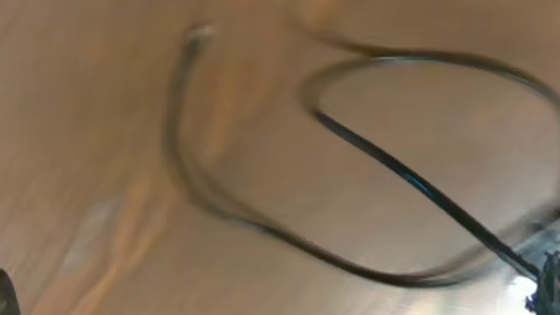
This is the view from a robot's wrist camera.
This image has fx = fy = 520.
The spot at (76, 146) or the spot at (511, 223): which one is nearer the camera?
the spot at (511, 223)
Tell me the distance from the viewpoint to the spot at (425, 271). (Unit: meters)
around 0.329 metres
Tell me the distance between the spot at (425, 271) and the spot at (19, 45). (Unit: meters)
around 0.337 metres
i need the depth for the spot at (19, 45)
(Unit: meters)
around 0.386 metres
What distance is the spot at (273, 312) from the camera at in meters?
around 0.368 metres
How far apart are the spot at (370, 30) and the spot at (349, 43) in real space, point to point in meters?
around 0.014 metres
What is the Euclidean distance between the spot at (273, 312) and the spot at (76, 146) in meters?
around 0.192 metres
